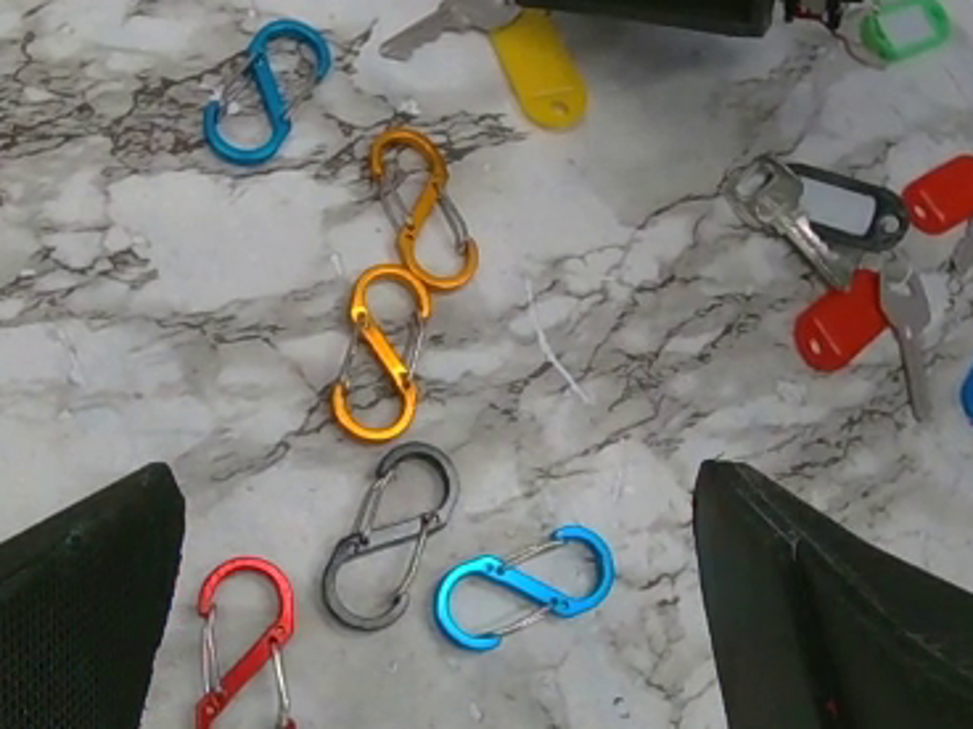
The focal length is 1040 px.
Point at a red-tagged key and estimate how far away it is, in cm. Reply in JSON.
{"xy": [839, 323], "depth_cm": 33.8}
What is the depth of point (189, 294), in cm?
27.0
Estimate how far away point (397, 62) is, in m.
0.318
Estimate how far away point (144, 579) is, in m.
0.131
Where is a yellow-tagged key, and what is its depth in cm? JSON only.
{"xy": [545, 80], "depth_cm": 33.3}
